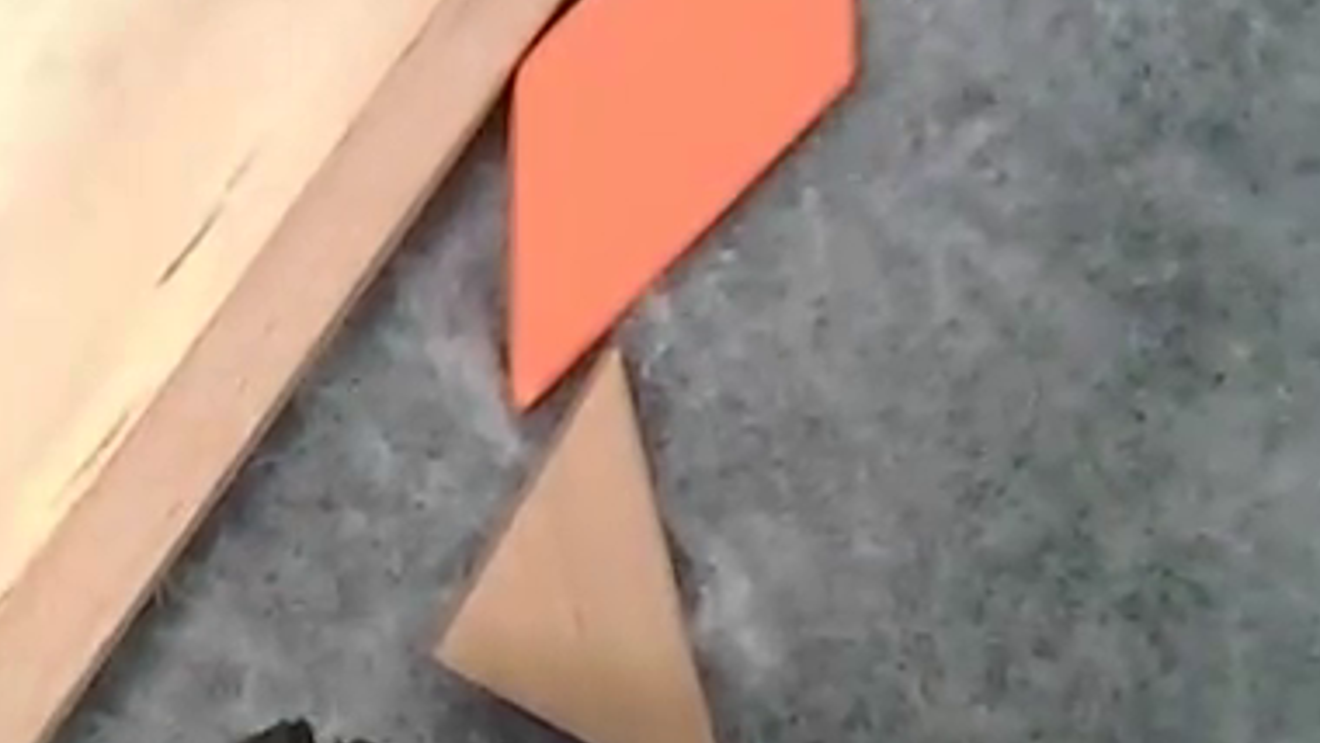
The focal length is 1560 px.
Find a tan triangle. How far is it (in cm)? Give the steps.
Pixel: (595, 612)
Edges: (438, 639), (674, 581)
Apparent size = √((674 − 438)² + (639 − 581)²) = 243 px
True size ≈ 2.4 cm
Depth = focal length × true size ÷ apparent size = 1560 × 2.4 ÷ 243 = 15.4 cm
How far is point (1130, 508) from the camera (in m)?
0.17
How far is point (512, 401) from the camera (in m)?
0.16
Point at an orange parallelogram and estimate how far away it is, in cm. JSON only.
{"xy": [682, 64], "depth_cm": 15.6}
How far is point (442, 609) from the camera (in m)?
0.16
